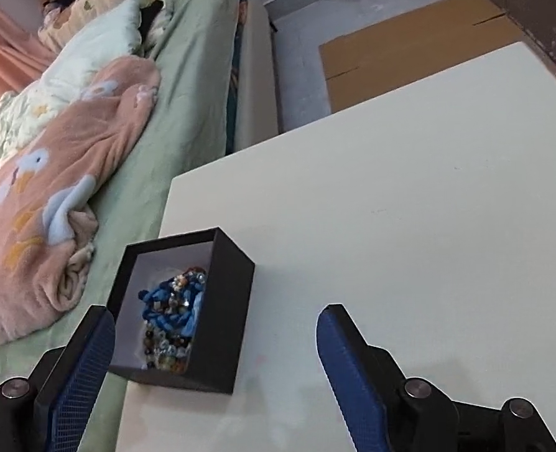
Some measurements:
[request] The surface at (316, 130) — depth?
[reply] 15 inches
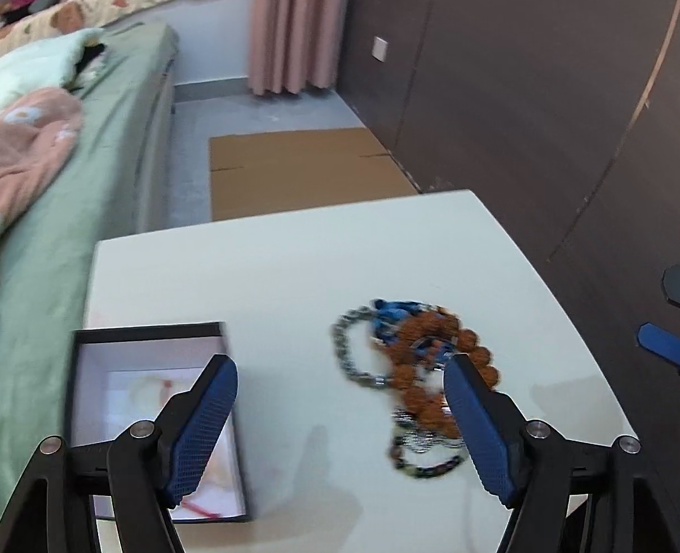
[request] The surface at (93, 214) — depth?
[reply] 13 inches
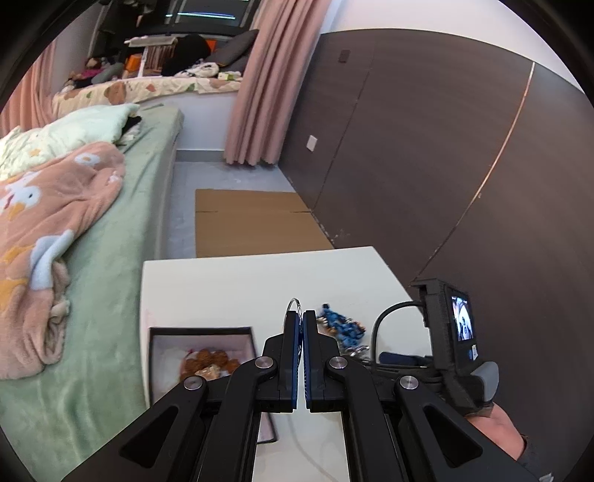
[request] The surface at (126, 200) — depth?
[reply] 15 inches
